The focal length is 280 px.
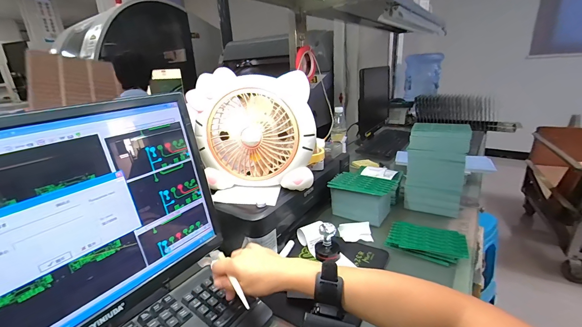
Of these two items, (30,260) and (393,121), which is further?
(393,121)

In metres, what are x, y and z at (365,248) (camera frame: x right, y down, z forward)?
(0.165, 0.190, 0.612)

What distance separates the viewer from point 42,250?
0.337 metres

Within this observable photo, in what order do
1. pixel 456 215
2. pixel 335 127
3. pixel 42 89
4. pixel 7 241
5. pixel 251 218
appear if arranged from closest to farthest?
pixel 7 241, pixel 251 218, pixel 456 215, pixel 335 127, pixel 42 89

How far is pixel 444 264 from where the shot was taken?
553 millimetres

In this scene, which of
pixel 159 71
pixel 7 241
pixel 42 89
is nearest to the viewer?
pixel 7 241

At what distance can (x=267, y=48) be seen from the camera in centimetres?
227.1

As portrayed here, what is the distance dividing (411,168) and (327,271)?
1.535ft

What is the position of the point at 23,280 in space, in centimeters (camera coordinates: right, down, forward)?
(-31.4, 13.8, 32.2)

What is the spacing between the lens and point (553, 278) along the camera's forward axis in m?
1.532

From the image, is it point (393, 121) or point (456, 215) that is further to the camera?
point (393, 121)

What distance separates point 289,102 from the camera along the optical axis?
56.5 cm

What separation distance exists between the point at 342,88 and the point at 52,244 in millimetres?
1806

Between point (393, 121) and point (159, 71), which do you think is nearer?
point (393, 121)

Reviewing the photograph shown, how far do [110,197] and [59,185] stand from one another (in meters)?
0.061

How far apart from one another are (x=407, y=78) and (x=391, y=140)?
0.773m

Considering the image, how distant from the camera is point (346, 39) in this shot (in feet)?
5.822

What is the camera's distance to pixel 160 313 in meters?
0.429

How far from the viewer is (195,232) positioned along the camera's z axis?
0.503 metres

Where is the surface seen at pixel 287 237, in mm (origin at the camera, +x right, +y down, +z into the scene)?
(-7, 171, 637)

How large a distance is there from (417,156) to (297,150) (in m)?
0.334

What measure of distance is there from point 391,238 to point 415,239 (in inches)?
2.00

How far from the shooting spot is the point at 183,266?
488 mm
